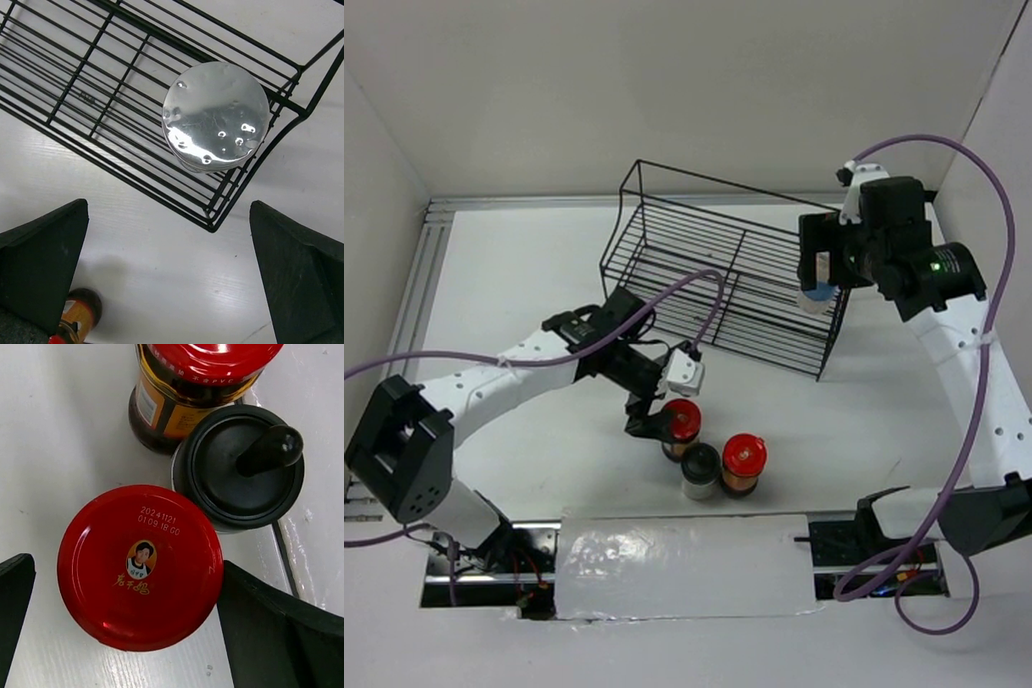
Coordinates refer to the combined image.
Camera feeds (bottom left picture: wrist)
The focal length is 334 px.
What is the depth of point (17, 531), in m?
0.257
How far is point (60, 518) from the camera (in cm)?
26.0
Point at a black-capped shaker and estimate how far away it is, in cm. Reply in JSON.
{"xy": [236, 465], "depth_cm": 15.7}
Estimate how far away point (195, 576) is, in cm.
12.9
